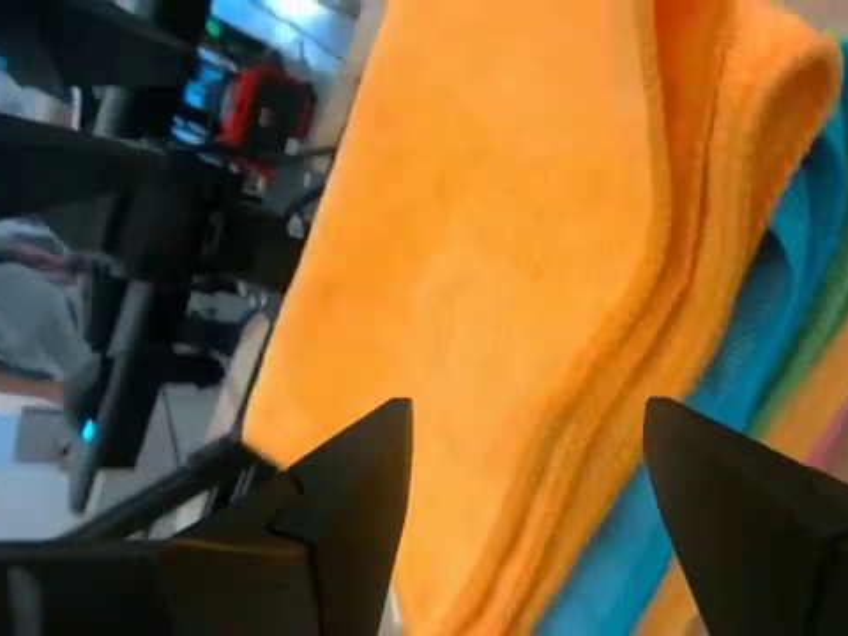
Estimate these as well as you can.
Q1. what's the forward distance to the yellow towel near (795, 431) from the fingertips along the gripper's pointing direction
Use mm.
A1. 24 millimetres

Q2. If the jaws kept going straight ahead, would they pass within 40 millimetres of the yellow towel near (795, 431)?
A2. No

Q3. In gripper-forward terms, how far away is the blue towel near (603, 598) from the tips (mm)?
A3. 16 millimetres

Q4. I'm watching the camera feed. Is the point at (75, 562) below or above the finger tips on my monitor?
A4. Below

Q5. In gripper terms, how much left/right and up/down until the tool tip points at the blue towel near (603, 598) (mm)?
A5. Right 20 millimetres, down 62 millimetres

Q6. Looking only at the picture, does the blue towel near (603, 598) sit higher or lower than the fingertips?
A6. Lower

